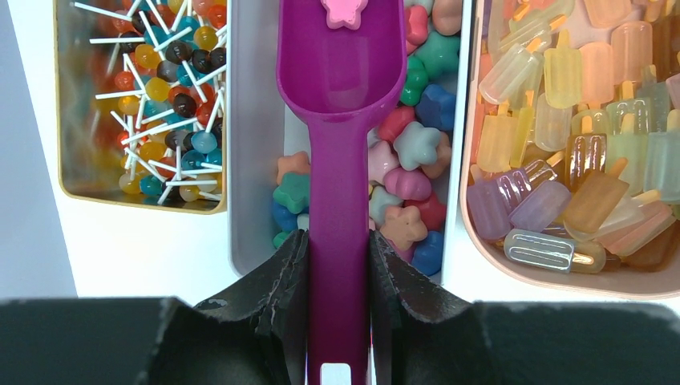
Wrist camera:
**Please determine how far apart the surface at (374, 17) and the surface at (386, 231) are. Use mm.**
104 millimetres

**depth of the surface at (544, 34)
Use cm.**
15.7 centimetres

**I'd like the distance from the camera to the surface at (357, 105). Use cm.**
15.7 centimetres

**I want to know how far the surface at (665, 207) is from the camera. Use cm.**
14.1 centimetres

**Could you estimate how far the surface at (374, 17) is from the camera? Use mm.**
160 millimetres

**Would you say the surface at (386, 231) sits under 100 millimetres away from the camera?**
Nope

